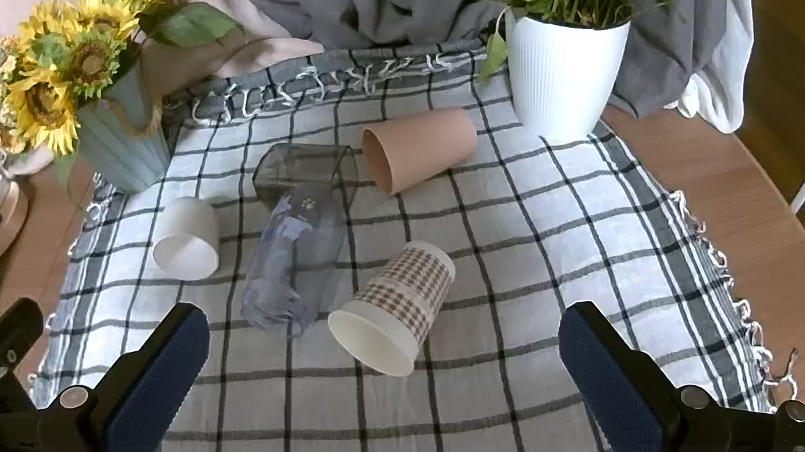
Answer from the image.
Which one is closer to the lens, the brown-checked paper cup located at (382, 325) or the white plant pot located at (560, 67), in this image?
I'd say the brown-checked paper cup.
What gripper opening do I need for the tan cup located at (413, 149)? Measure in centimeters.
Approximately 6.5 cm.
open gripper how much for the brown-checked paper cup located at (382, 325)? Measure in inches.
Something like 2.3 in.
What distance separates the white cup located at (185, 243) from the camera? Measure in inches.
It's 14.7 in away.
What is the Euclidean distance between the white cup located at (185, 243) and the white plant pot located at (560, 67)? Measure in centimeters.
I'd say 40.4 cm.
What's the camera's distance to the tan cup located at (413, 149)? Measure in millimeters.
414 mm from the camera.
